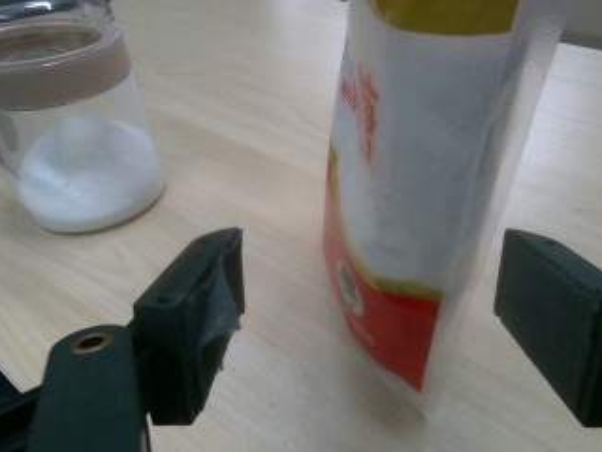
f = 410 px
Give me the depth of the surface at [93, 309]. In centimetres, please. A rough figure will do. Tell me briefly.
It's 20 centimetres away.
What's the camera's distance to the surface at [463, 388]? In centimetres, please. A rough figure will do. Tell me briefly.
15 centimetres.
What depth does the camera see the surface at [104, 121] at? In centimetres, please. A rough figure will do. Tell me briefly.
Its depth is about 20 centimetres.
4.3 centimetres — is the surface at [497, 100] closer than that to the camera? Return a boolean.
false
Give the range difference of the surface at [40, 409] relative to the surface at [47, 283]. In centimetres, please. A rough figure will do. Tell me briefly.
Something like -16 centimetres.
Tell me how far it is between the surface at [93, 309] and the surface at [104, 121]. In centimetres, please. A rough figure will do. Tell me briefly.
The distance is about 9 centimetres.
